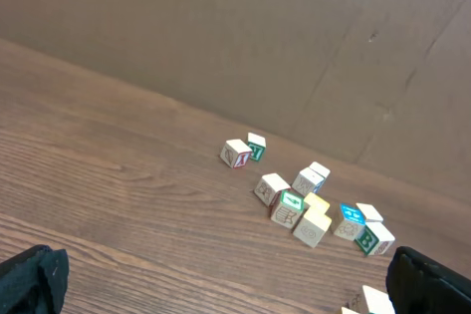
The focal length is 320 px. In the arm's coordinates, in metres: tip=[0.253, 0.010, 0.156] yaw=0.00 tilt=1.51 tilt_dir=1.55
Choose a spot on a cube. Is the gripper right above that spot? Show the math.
Cube: pixel (374, 240)
Where the gripper would land: below the image
Gap right in the image ≈ 0.263 m
Gap up in the image ≈ 0.229 m
Image right, in the arm's axes = (cos(yaw), sin(yaw)) = (cos(0.00), sin(0.00)) = (1.000, 0.000)
Image up, in the arm's axes = (-sin(yaw), cos(yaw)) = (0.000, 1.000)
Move = gap right × image right + gap up × image up = 0.263 × (1.000, 0.000) + 0.229 × (0.000, 1.000) = (0.263, 0.229) m
Target = tip + move = (0.253, 0.010) + (0.263, 0.229) = (0.516, 0.239) m
Length of the move = √(0.263² + 0.229²) = 0.349 m
Lined up (within 0.02 m)? 0.349 ≥ 0.02, so no
